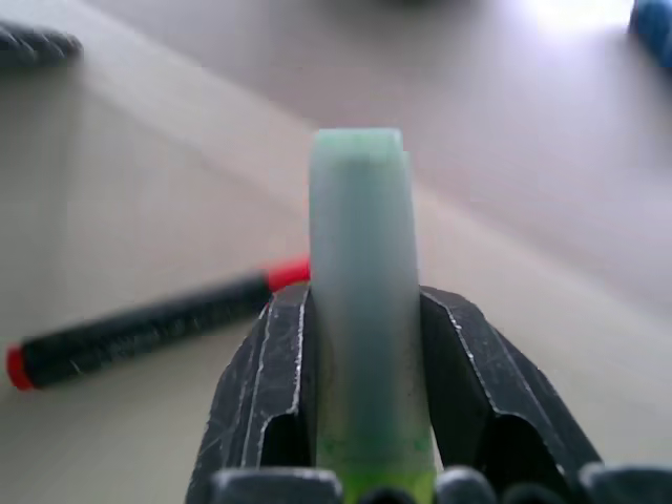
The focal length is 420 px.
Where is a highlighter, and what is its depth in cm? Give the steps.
Pixel: (361, 306)
Opposite edges: (317, 319), (419, 314)
Apparent size = sqrt((419 - 317)^2 + (319 - 314)^2) = 102 px
Physical size ≈ 2.1 cm
Depth = focal length * physical size / apparent size = 420 * 2.1 / 102 = 8.6 cm
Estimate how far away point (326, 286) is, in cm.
8.6
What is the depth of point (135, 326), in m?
0.155
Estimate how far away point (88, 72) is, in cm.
21.5
